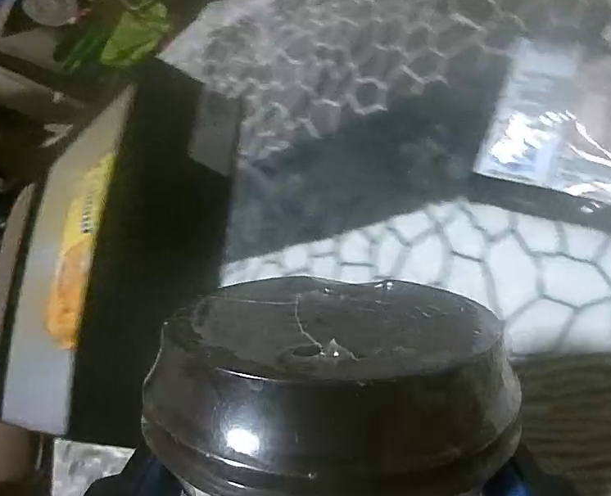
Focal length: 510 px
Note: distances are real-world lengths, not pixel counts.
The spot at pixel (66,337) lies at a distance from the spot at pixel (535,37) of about 0.542 meters.
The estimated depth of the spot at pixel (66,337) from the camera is 0.527 meters.
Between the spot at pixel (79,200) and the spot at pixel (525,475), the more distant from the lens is the spot at pixel (79,200).
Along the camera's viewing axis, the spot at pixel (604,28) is 0.245 meters out.
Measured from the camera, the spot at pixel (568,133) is 0.234 meters away.
